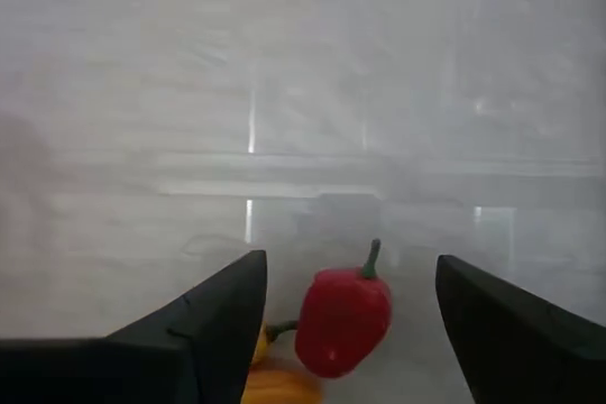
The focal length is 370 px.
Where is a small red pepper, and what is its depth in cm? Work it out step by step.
Position in the image: (346, 313)
Opposite edges: (315, 374), (380, 244)
Size in the image = √((380 − 315)² + (374 − 244)²) = 145 px
Physical size ≈ 5.0 cm
Depth = focal length × physical size / size in the image = 370 × 5.0 / 145 = 12.8 cm
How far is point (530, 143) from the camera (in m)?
0.139
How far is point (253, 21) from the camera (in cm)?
14.6
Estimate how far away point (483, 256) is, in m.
0.137
